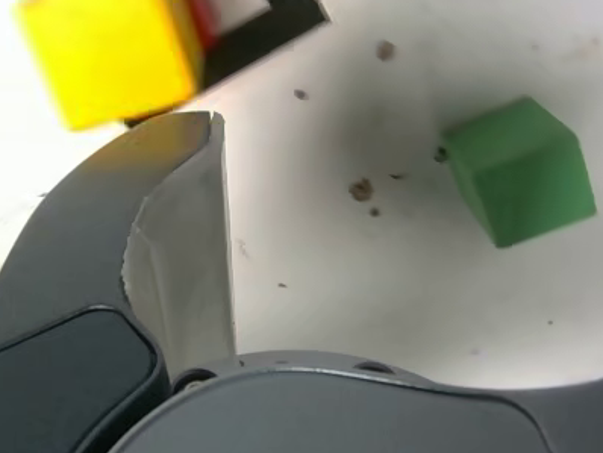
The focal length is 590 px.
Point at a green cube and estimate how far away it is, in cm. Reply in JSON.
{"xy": [520, 171], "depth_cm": 22.0}
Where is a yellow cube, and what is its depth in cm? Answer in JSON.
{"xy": [111, 40], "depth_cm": 16.1}
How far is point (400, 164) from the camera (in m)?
0.267
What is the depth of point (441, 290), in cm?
29.9
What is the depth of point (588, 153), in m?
0.263
